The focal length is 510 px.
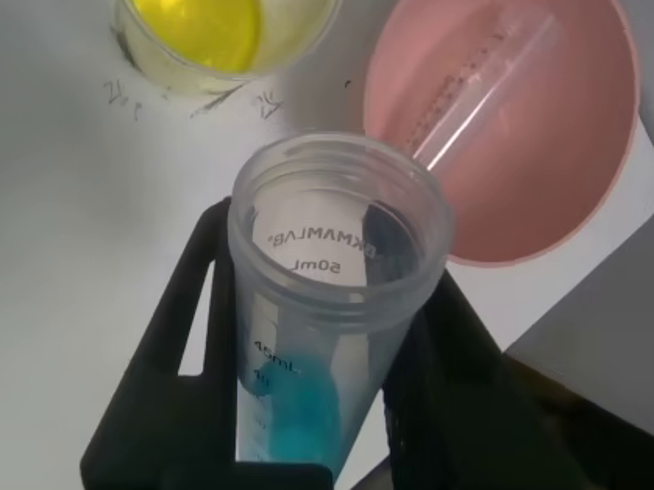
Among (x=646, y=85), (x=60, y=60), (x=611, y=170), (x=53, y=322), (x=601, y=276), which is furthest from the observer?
(x=601, y=276)

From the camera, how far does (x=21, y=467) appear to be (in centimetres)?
26.6

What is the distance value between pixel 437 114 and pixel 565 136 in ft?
0.235

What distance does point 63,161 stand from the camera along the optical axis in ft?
0.804

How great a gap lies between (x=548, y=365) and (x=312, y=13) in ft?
2.368

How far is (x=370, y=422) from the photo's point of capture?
0.346 m

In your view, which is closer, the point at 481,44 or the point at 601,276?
the point at 481,44

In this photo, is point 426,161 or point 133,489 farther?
point 426,161

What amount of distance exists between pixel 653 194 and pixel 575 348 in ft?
1.231

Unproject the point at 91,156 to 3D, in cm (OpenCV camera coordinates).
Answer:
(-12.3, -4.6, 25.0)

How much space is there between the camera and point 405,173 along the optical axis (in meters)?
0.106

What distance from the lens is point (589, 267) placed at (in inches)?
15.45

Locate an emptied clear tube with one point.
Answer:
[476,88]

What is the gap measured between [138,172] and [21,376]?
12.9 centimetres

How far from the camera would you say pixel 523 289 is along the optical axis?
1.226 feet

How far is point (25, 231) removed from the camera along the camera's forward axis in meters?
0.244

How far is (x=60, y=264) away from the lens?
254mm

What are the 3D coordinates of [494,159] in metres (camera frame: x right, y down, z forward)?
(0.098, -0.051, 0.316)
